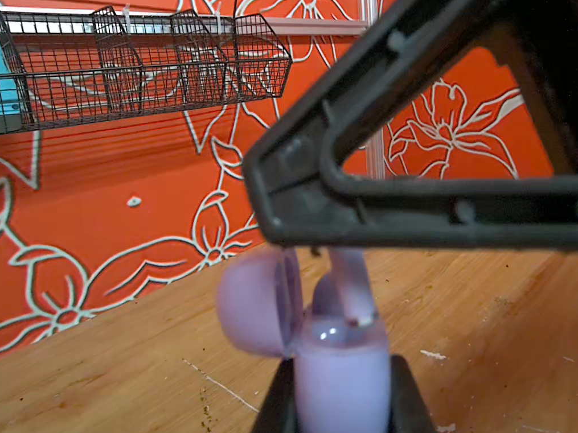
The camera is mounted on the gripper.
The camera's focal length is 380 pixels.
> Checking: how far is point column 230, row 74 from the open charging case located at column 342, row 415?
Straight line: 66.7cm.
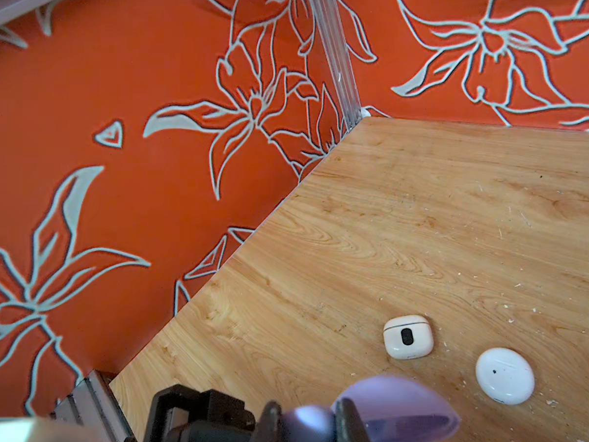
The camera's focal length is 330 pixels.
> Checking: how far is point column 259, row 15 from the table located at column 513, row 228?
Straight line: 53.9cm.
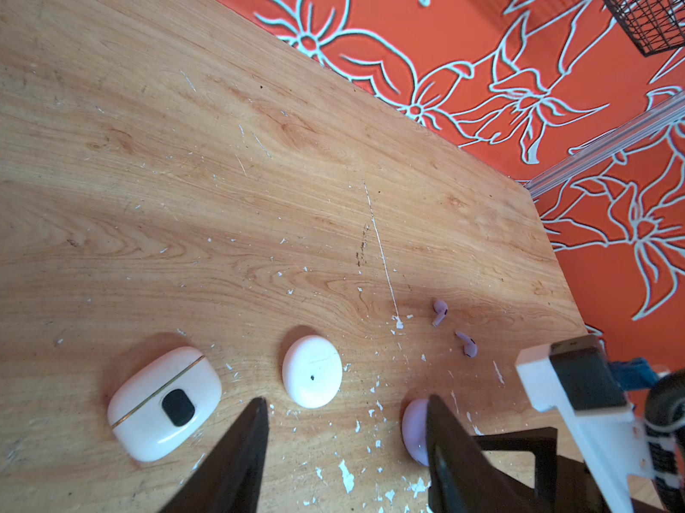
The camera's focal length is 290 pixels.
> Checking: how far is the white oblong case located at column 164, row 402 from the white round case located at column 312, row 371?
Straight line: 9.6cm.
